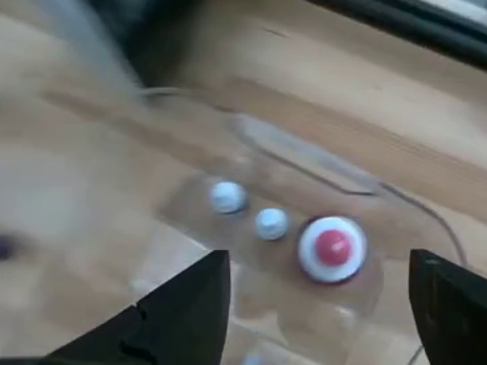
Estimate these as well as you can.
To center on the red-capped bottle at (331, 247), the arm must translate right.
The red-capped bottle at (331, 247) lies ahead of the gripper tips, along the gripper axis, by 94 millimetres.
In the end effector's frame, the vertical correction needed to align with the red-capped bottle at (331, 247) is 44 millimetres down.
